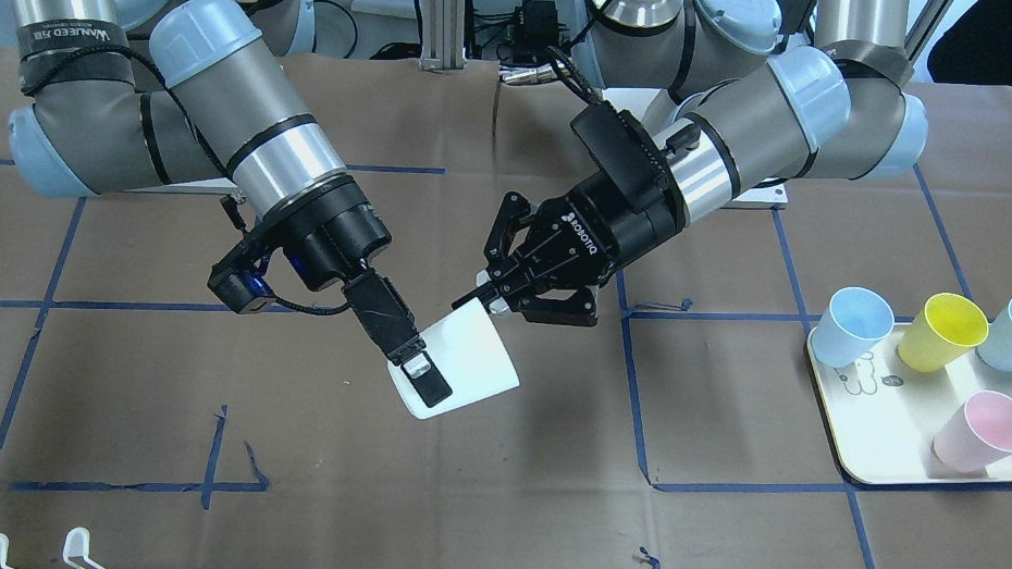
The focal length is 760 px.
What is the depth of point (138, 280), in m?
0.975
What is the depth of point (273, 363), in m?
0.922
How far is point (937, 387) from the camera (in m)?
0.946
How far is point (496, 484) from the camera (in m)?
0.856
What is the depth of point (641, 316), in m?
0.984
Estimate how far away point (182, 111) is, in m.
0.613
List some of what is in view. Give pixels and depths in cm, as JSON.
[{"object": "yellow cup", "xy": [946, 328], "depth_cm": 94.0}, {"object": "pink cup", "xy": [989, 425], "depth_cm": 88.1}, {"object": "aluminium frame post", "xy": [444, 0], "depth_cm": 109.4}]
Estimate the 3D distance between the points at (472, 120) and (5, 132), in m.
0.673
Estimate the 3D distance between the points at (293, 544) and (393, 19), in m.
1.945
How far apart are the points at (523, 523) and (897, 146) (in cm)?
51.5
